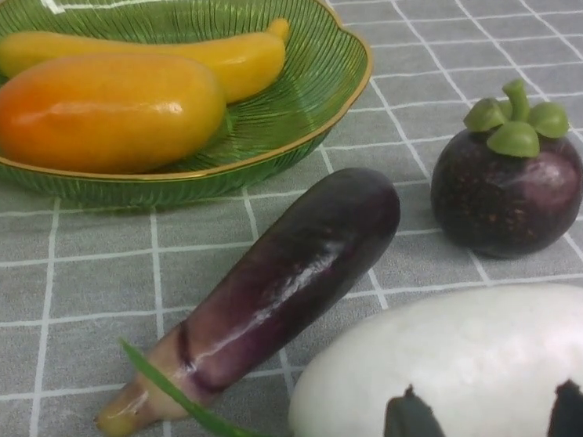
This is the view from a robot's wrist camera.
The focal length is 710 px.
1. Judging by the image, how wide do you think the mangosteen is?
6.2 centimetres
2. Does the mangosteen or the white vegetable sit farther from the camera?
the mangosteen
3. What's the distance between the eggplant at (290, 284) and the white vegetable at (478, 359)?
8.0 centimetres
